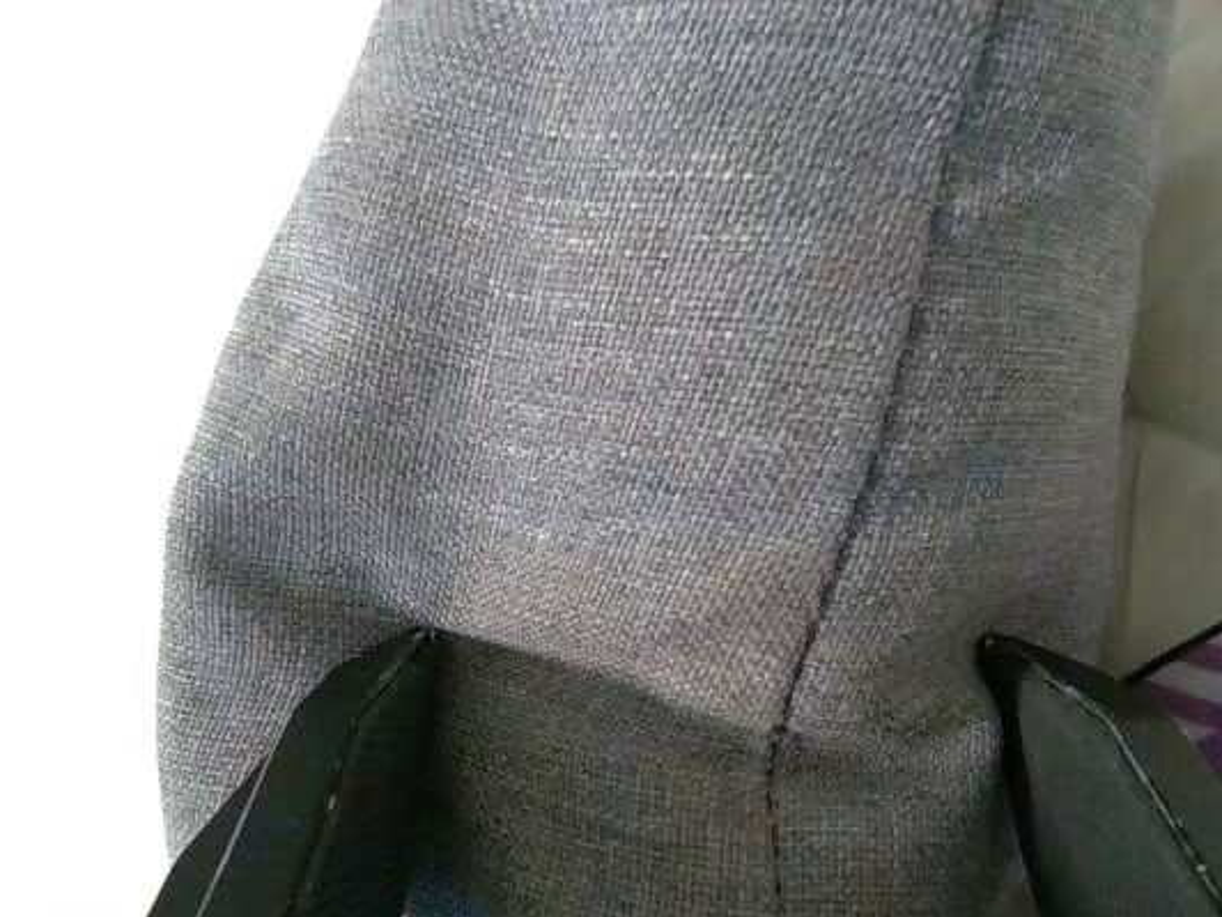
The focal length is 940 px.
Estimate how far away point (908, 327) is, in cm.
7.5
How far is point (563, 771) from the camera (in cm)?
9.1
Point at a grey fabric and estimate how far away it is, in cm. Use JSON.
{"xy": [674, 357], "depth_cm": 7.9}
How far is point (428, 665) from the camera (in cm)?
9.6
